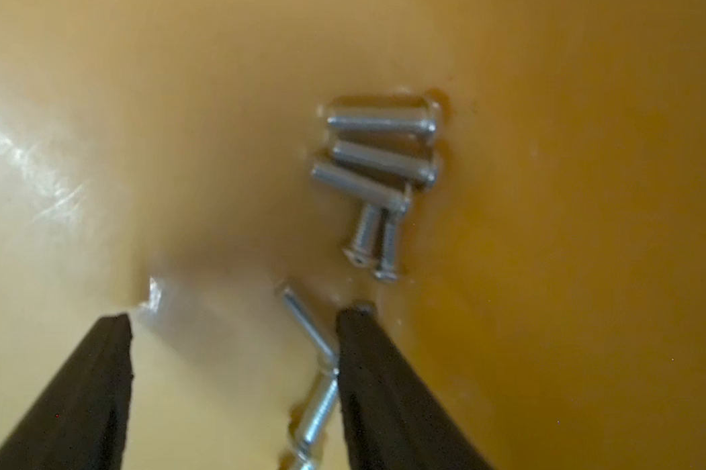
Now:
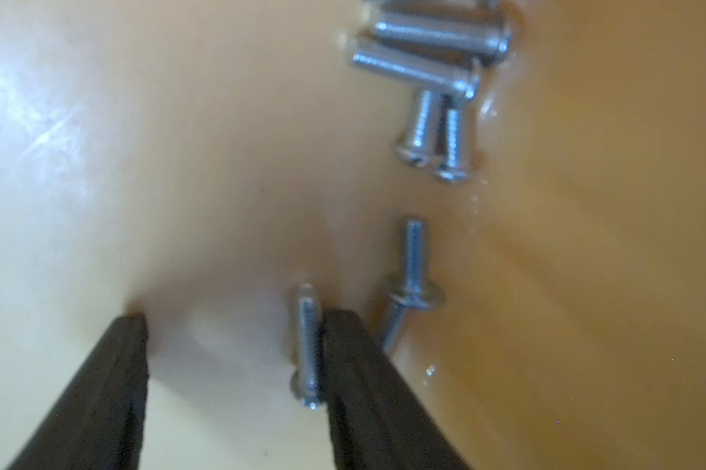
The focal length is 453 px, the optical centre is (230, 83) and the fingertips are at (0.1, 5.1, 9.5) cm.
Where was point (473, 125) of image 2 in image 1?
[404, 237]
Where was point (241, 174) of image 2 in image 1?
[214, 259]
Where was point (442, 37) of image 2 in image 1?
[384, 164]
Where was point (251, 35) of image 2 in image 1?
[231, 149]
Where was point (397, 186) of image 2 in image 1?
[340, 280]
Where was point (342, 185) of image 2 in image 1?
[295, 273]
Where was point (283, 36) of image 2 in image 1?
[257, 151]
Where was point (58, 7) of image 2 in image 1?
[72, 106]
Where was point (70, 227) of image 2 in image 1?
[59, 289]
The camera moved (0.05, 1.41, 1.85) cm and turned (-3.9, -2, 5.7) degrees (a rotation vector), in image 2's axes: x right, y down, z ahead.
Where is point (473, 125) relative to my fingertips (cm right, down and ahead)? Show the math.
Match in image 1: (404, 237)
Lens distortion: small, but non-square pixels can throw off triangulation
Depth by eye ≈ 9.0 cm
Right of the camera = (x − centre x) × depth ÷ focal length = (473 − 230) × 9.0 ÷ 453 = 4.8 cm
Down from the camera = (y − centre y) × depth ÷ focal length = (125 − 83) × 9.0 ÷ 453 = 0.8 cm
From the fingertips = (right, down, depth) − fingertips = (4.8, 0.8, 9.0) − (0.1, 5.1, 9.5) = (4.7, -4.3, -0.5) cm
Between the fingers? no
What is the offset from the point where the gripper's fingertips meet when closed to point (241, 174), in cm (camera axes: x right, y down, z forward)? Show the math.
Match in image 1: (214, 259)
Lens distortion: small, but non-square pixels can throw off triangulation
Depth by eye ≈ 9.1 cm
Right of the camera = (x − centre x) × depth ÷ focal length = (241 − 230) × 9.1 ÷ 453 = 0.2 cm
Down from the camera = (y − centre y) × depth ÷ focal length = (174 − 83) × 9.1 ÷ 453 = 1.8 cm
From the fingertips = (right, down, depth) − fingertips = (0.2, 1.8, 9.1) − (0.1, 5.1, 9.5) = (0.1, -3.3, -0.4) cm
Between the fingers? no
